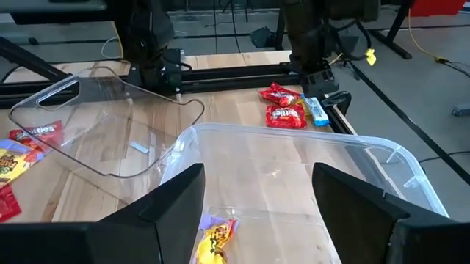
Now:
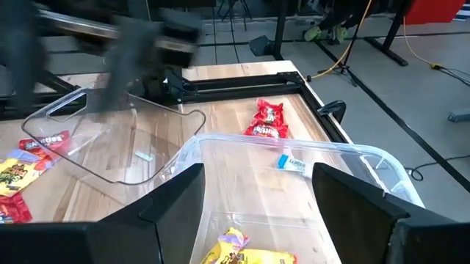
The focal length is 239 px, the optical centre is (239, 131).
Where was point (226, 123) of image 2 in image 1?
[226, 114]
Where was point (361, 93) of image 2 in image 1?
[364, 87]
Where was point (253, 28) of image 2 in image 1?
[255, 19]
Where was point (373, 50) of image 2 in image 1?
[376, 42]
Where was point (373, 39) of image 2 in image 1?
[376, 31]
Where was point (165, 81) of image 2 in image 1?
[163, 69]
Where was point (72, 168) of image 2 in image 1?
[64, 160]
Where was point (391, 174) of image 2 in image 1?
[404, 169]
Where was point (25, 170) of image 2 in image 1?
[15, 161]
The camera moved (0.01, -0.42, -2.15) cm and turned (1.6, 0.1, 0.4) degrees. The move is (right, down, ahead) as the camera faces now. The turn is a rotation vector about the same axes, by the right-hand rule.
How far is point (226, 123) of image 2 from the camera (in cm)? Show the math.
Same point in image 1: (226, 114)
Lens distortion: small
Without the rotation = (226, 114) rotated by (-1.6, -0.1, -0.4) degrees = (226, 121)
Disparity in y = 121 - 123 = -2 px, too small to triangulate
Depth by eye ≈ 53.9 cm
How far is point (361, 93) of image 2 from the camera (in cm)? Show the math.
Same point in image 1: (364, 87)
Lens distortion: small
Without the rotation = (364, 87) rotated by (-1.6, -0.1, -0.4) degrees = (363, 93)
Disparity in x = 363 - 361 = 2 px, too small to triangulate
Depth by eye ≈ 222.5 cm
